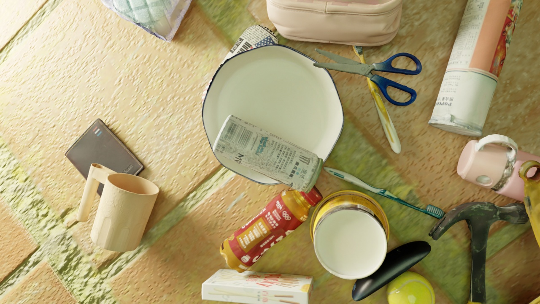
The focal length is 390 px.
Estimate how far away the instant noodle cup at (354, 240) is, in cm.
54.5
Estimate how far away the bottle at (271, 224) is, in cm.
59.6
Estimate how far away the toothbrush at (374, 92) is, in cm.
58.4
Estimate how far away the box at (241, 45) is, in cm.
62.0
